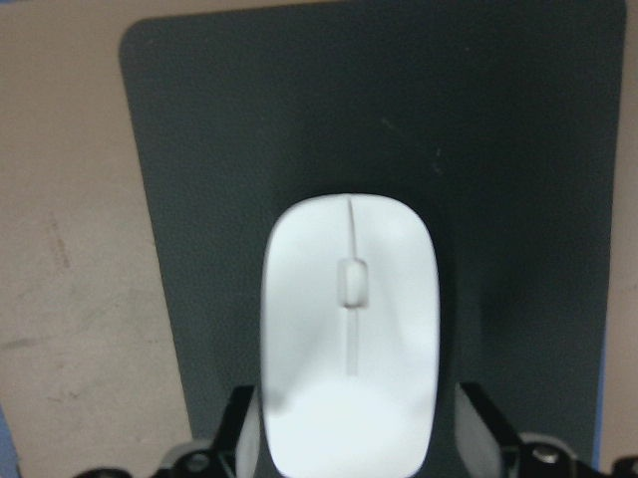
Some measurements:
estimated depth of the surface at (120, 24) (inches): 5.7
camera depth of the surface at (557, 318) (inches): 6.9
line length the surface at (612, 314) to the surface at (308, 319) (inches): 4.6
